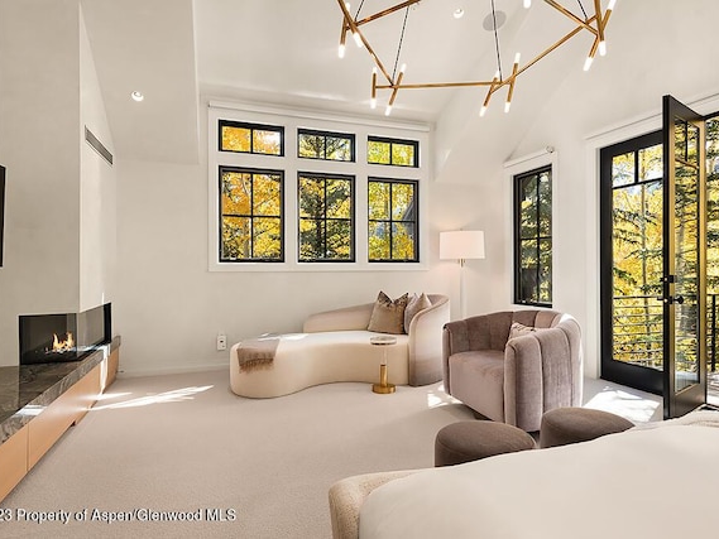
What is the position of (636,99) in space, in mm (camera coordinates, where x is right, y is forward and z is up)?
(2458, 3793, 1514)

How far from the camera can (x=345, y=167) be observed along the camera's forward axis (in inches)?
205

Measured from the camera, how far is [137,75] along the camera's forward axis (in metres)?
3.62

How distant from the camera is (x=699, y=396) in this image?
3.20m

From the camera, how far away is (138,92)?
12.4ft

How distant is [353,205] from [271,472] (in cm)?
351

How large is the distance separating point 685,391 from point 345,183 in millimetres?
3870

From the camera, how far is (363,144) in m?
5.29

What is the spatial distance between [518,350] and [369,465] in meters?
1.12

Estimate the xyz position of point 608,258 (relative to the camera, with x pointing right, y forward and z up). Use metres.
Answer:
(2.43, 4.18, 0.11)

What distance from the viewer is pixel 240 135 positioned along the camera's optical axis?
4914mm

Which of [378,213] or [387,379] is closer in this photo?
[387,379]

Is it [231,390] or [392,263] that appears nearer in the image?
[231,390]

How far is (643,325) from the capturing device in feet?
13.0

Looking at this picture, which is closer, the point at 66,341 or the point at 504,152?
the point at 66,341

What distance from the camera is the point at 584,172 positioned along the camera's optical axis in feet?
14.1

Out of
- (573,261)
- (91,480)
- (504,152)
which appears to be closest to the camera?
(91,480)

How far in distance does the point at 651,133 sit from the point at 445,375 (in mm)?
2757

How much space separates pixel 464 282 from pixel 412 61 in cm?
270

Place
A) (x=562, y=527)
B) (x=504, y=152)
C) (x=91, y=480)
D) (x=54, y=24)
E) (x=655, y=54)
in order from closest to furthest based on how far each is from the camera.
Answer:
(x=562, y=527)
(x=91, y=480)
(x=54, y=24)
(x=655, y=54)
(x=504, y=152)

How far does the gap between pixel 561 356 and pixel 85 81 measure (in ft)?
12.8

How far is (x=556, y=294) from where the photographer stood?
471 cm

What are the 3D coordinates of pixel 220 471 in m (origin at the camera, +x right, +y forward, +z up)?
(-0.75, 2.38, -1.10)
